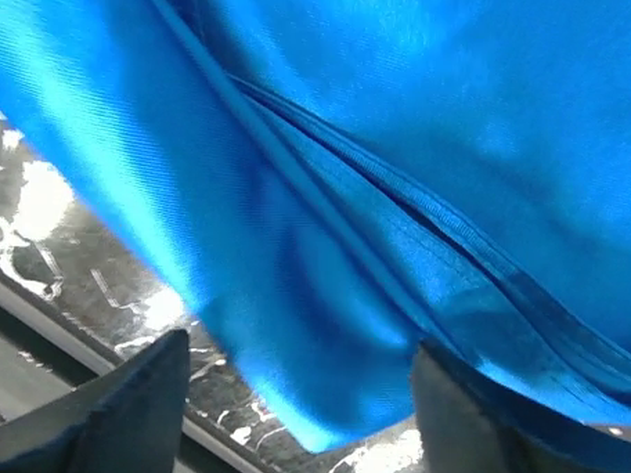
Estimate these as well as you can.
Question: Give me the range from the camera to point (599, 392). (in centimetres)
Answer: 12.3

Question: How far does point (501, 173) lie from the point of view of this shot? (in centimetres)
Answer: 12.2

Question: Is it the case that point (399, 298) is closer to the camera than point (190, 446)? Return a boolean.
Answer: true

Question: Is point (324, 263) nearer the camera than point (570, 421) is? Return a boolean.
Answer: false

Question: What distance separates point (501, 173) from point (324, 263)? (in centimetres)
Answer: 4.6

